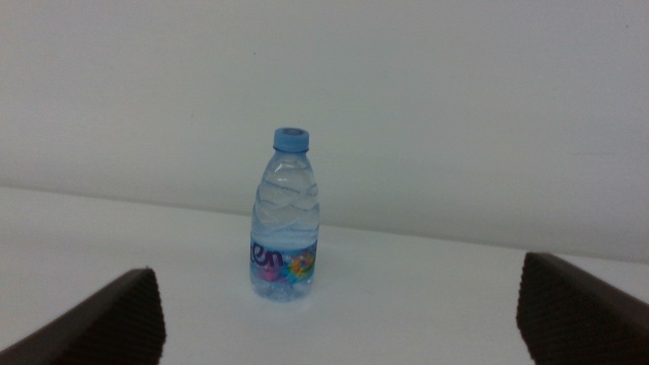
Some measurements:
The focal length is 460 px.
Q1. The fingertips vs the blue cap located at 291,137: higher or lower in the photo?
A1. In the photo, the fingertips appear lower than the blue cap located at 291,137.

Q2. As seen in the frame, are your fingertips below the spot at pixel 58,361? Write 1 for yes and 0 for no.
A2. 0.

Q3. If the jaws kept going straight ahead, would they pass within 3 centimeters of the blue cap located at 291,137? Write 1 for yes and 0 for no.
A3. 0

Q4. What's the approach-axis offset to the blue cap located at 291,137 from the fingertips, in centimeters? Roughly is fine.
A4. Roughly 28 centimeters ahead of the tips.

